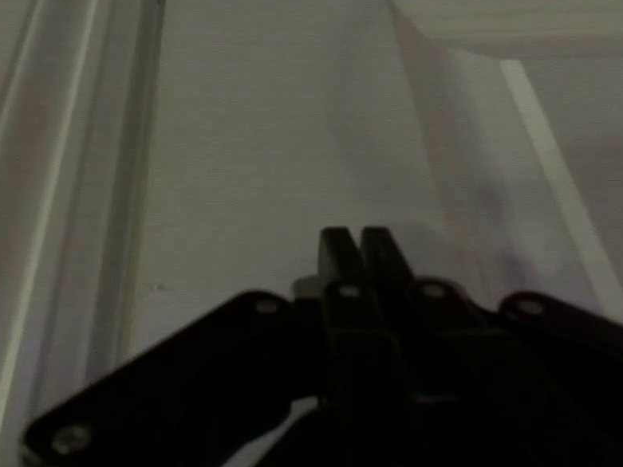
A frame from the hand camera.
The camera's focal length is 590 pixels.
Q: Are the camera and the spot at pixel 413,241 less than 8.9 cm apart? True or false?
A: False.
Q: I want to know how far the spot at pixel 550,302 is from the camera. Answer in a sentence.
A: The spot at pixel 550,302 lies at roughly 12.6 cm from the camera.
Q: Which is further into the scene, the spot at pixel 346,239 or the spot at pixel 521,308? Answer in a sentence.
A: Of the spot at pixel 346,239 and the spot at pixel 521,308, the more remote from the camera is the spot at pixel 346,239.
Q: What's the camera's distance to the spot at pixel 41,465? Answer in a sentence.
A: From where the picture was taken, the spot at pixel 41,465 is about 7.6 cm away.
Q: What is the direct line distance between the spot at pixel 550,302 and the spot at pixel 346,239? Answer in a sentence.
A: As the crow flies, the spot at pixel 550,302 to the spot at pixel 346,239 is 5.4 cm.
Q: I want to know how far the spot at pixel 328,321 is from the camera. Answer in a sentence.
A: The camera is separated from the spot at pixel 328,321 by 11.6 cm.
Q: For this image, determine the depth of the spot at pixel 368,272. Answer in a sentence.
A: The spot at pixel 368,272 is at a depth of 15.5 cm.
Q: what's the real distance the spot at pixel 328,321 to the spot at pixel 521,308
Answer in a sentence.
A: A straight line from the spot at pixel 328,321 to the spot at pixel 521,308 would be 4.1 cm long.
